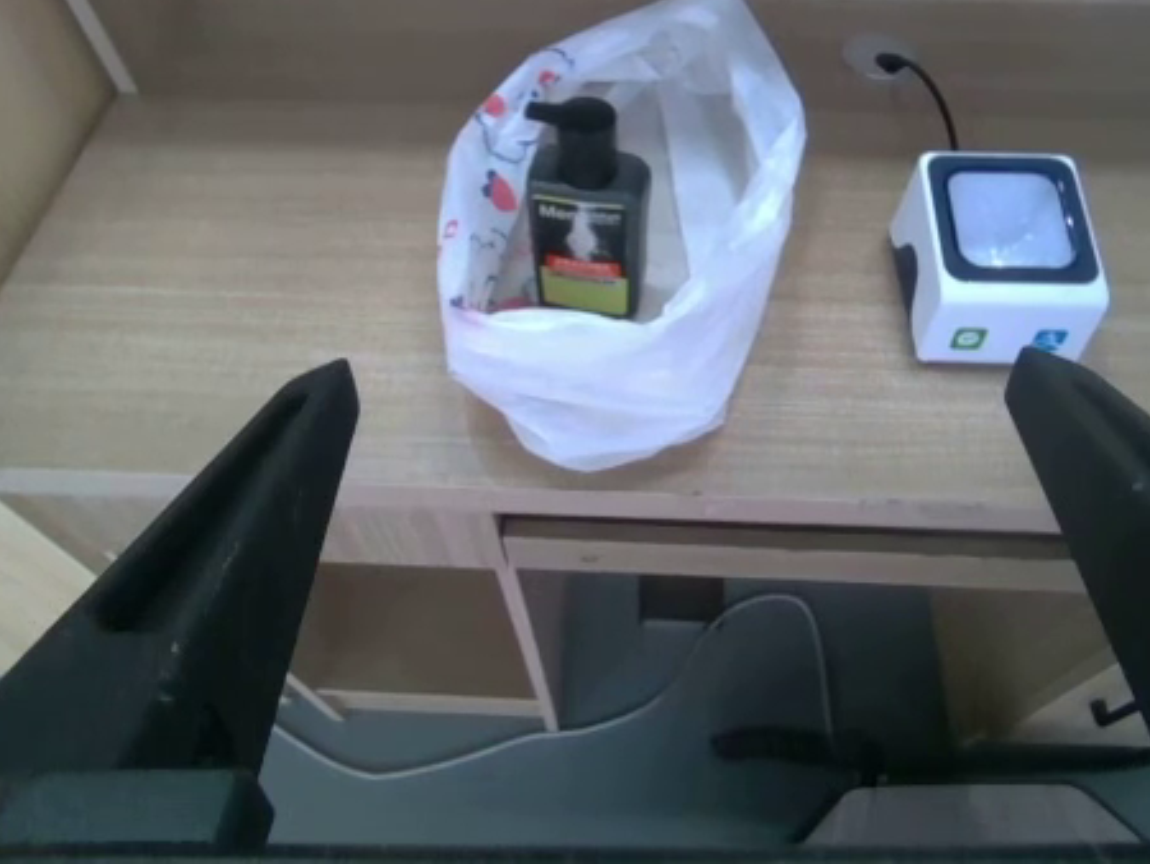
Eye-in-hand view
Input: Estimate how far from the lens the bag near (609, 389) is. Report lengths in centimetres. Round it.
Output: 40 cm
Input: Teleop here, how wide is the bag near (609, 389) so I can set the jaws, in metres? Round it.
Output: 0.19 m
